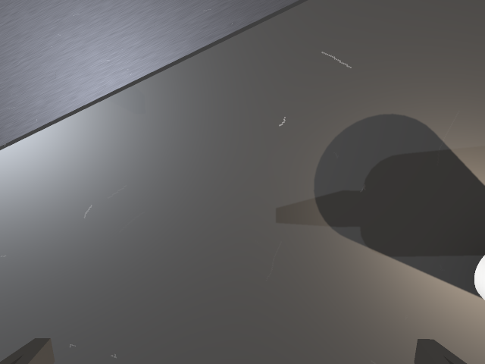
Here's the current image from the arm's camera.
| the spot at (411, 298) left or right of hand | Right. |
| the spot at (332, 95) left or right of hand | Right. |
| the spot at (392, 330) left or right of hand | Right. |
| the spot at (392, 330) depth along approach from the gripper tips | 10.5 cm. |
